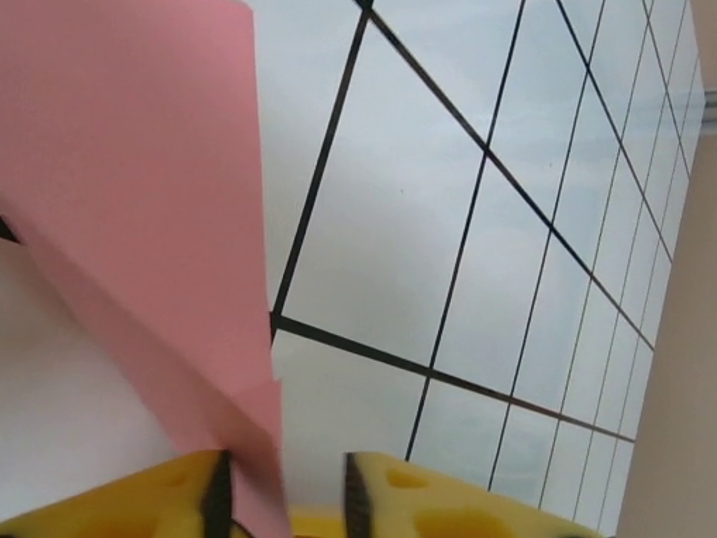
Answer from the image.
In your own frame, how far and which ways do you need to move to touch the paper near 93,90? -> Go 4.0 cm to the left, 5.5 cm up and 5.0 cm forward.
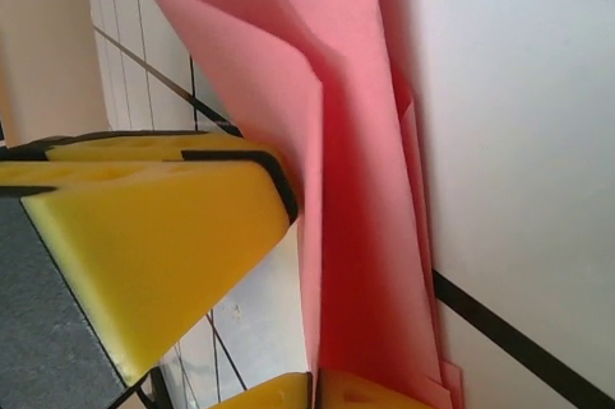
In your own frame, how far and which ways do you need to move to touch the paper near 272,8? -> Go 0.8 cm to the left, 6.5 cm up and 3.0 cm forward.
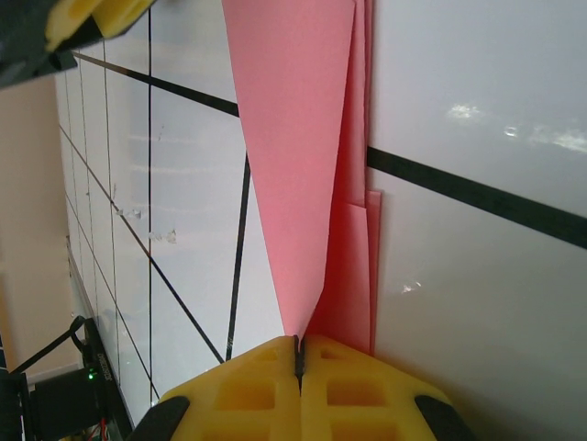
In your own frame, how far and which ways do you need to move to touch the paper near 300,73? -> Go 0.0 cm to the left, 6.6 cm up and 2.3 cm forward.
